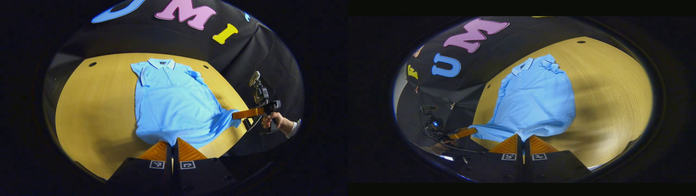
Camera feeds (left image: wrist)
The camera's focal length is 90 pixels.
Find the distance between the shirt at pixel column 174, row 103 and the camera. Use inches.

12.2 inches.

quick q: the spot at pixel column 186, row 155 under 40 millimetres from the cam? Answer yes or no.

No.

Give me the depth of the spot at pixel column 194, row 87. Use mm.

420 millimetres.

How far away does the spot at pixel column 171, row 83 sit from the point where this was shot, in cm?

38.7 centimetres.

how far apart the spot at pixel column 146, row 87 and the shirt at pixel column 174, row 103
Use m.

0.126 metres.

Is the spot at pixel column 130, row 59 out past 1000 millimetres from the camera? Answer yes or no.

No.

